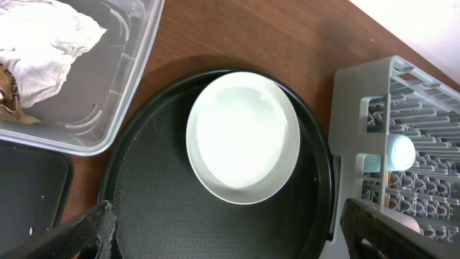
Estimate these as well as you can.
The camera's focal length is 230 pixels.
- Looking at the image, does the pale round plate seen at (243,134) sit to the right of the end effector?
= Yes.
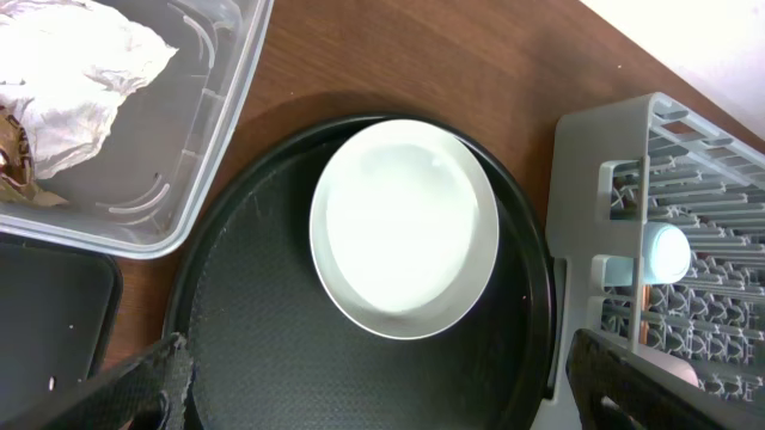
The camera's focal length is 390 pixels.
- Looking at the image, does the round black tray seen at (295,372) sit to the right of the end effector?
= No.
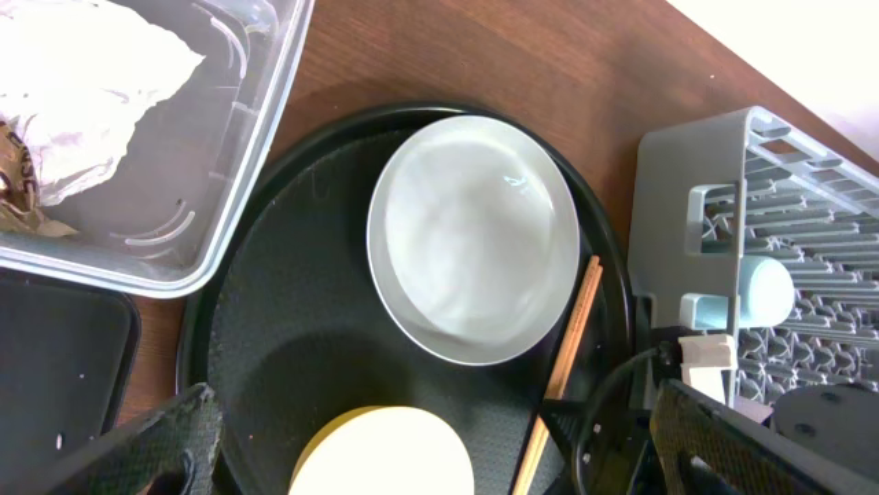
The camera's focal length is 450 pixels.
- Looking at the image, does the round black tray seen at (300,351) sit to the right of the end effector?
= No.
